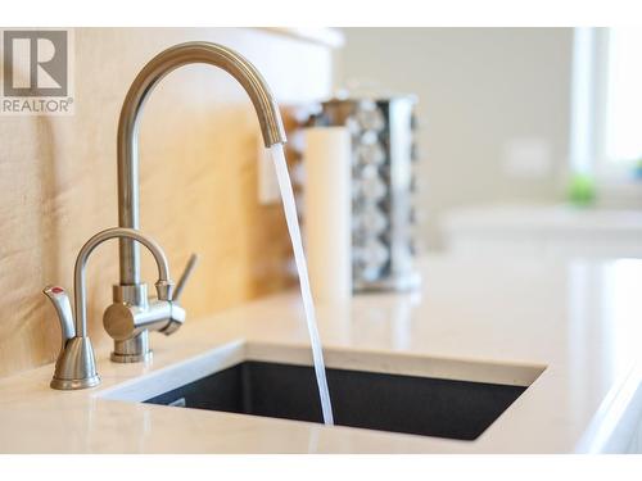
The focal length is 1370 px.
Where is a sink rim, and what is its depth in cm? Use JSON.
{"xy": [330, 358], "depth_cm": 163.1}
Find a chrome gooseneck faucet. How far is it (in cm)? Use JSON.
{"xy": [129, 171], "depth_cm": 151.6}
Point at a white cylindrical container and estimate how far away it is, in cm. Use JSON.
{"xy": [329, 212], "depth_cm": 198.2}
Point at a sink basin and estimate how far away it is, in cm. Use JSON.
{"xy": [349, 390], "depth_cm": 163.0}
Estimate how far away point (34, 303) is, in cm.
150.6
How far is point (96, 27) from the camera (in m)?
1.60
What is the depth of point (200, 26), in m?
1.80
